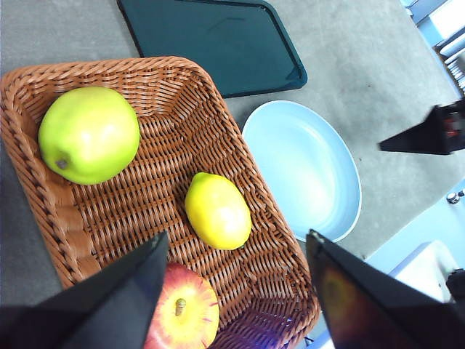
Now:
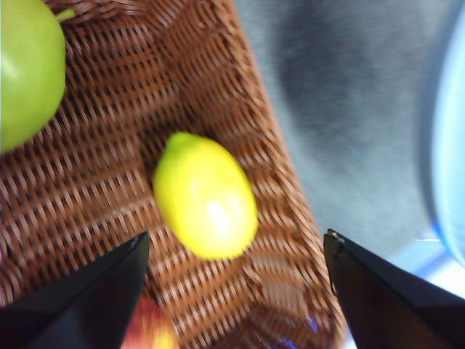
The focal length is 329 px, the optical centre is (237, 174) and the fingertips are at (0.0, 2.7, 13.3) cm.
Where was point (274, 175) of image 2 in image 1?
[259, 196]
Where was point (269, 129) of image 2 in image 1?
[254, 168]
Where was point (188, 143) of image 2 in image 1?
[207, 176]
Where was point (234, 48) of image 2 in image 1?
[228, 125]
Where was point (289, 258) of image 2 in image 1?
[275, 253]
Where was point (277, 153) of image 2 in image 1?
[260, 182]
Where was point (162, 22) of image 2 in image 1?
[181, 117]
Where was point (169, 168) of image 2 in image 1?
[198, 189]
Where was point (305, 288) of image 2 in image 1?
[287, 272]
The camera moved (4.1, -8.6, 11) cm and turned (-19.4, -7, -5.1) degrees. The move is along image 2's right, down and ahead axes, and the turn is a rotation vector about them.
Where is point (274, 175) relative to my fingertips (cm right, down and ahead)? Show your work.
Match in image 1: (259, 196)
Lens distortion: small
Without the rotation = (259, 196) rotated by (19.4, 7, 5.1) degrees = (305, 86)
Parallax in y = 86 - 175 = -89 px
Pixels from centre = 86 - 174 = -88 px
Depth = (focal length * move down - pixels from centre * move ahead) / parallax = (329 * (-8.6) - (-88) * 11) / (-89) = (-2829.4 - (-968)) / (-89) = -1861.4 / (-89) = 20.9 cm
Right of the camera = (x - centre x) * depth / focal length = (274 - 237) * 20.9 / 329 = 2.4 cm
Down from the camera = (y - centre y) * depth / focal length = (175 - 174) * 20.9 / 329 = 0.1 cm
From the fingertips = (right, down, depth) - fingertips = (2.4, 0.1, 20.9) - (0.0, 2.7, 13.3) = (2.4, -2.6, 7.6) cm
Would closing now pinch that exact spot? no
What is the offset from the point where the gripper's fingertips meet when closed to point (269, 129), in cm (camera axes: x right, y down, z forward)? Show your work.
Match in image 1: (254, 168)
Lens distortion: small
Without the rotation = (254, 168) rotated by (19.4, 7, 5.1) degrees = (303, 54)
Parallax in y = 54 - 129 = -75 px
Pixels from centre = 54 - 174 = -120 px
Depth = (focal length * move down - pixels from centre * move ahead) / parallax = (329 * (-8.6) - (-120) * 11) / (-75) = (-2829.4 - (-1320)) / (-75) = -1509.4 / (-75) = 20.1 cm
Right of the camera = (x - centre x) * depth / focal length = (269 - 237) * 20.1 / 329 = 2.0 cm
Down from the camera = (y - centre y) * depth / focal length = (129 - 174) * 20.1 / 329 = -2.7 cm
From the fingertips = (right, down, depth) - fingertips = (2.0, -2.7, 20.1) - (0.0, 2.7, 13.3) = (2.0, -5.4, 6.8) cm
Would closing now pinch that exact spot? no
